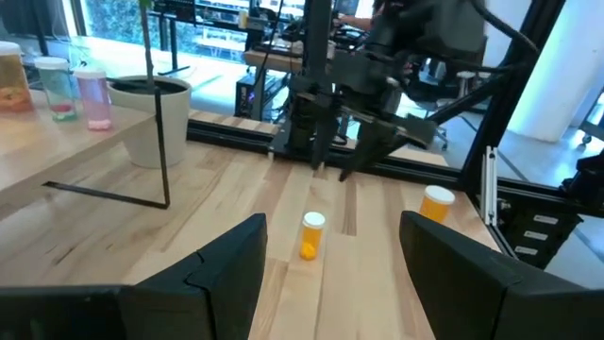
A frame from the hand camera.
<question>which side of the image does the small bottle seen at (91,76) need to move toward to line up with the gripper?
[1] left
[2] right</question>
<answer>2</answer>
<question>Is the straight-line distance between the gripper's fingertips and the white cap seen at (439,195) at most 70 cm?
[1] Yes
[2] No</question>
<answer>1</answer>
<question>quick depth q: does the small bottle need to go farther from the cam or closer to the cam to get to the white cap seen at (439,195)?
[1] closer
[2] farther</question>
<answer>2</answer>
<question>Which way, up or down in the image, would the small bottle have to slide to end up at the white cap seen at (439,195)?
[1] down
[2] up</question>
<answer>1</answer>
